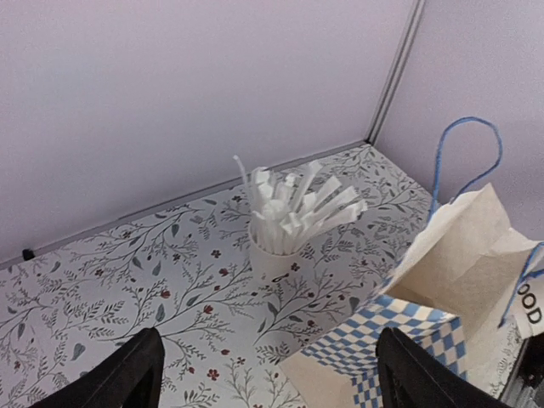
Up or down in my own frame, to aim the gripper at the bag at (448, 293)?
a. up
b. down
b
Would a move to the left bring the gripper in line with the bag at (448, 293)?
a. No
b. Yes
a
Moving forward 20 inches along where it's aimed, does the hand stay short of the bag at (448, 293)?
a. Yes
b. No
b
